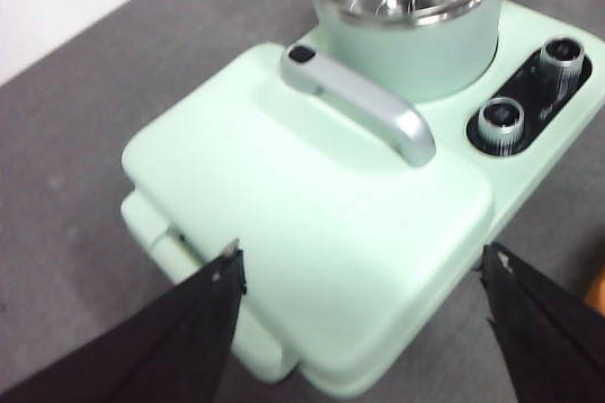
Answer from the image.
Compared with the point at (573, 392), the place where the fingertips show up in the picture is higher.
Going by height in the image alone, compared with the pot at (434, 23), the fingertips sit lower.
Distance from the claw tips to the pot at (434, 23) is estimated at 26.0cm.
